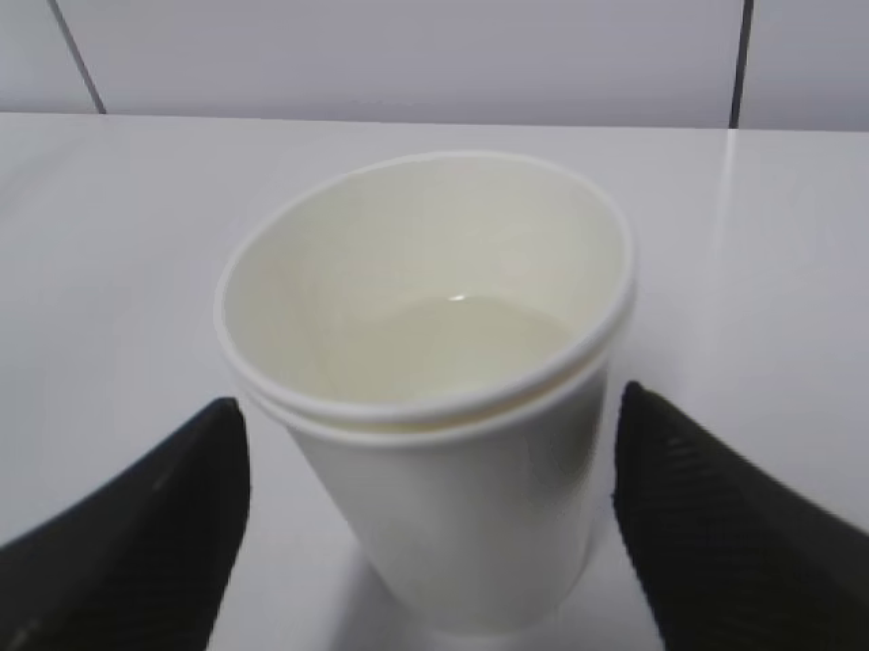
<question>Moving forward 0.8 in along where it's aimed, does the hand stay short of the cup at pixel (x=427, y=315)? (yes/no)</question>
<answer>Yes</answer>
